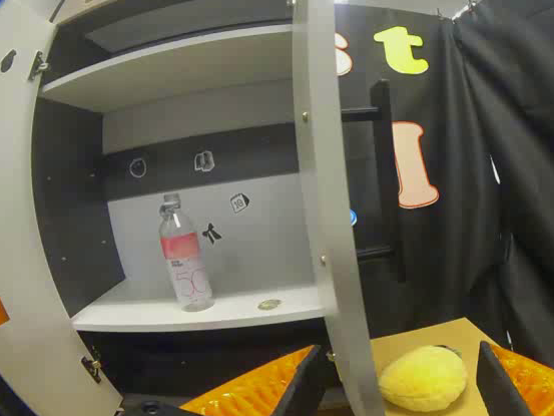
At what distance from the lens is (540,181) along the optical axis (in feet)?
2.234

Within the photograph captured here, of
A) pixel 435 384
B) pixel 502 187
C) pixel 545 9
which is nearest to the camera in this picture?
pixel 435 384

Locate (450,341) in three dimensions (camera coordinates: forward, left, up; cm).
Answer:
(70.1, -43.9, -42.0)

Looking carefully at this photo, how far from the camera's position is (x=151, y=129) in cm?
70.5

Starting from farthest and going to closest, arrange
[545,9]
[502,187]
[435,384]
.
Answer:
[502,187] > [545,9] > [435,384]

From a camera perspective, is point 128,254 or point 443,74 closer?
point 128,254

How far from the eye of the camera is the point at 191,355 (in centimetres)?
73.7

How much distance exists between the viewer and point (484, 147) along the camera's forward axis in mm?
912

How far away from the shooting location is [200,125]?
0.706 metres

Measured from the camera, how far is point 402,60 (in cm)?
97.2

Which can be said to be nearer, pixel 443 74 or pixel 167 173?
pixel 167 173

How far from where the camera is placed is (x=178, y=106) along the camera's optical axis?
2.294ft

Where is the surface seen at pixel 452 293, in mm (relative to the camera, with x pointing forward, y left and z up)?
(897, -557, -326)

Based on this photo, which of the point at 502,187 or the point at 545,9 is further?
the point at 502,187

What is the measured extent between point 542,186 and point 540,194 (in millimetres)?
29

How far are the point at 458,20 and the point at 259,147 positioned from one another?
1042 millimetres

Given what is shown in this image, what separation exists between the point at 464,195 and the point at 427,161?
0.190 meters

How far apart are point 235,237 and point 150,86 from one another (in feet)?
1.363

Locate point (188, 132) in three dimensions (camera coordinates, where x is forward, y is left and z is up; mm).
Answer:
(706, 215, 188)

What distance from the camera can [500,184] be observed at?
87.4 cm

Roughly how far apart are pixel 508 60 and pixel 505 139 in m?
0.319

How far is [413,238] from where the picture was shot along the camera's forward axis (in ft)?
2.918

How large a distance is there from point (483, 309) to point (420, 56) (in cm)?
109.3
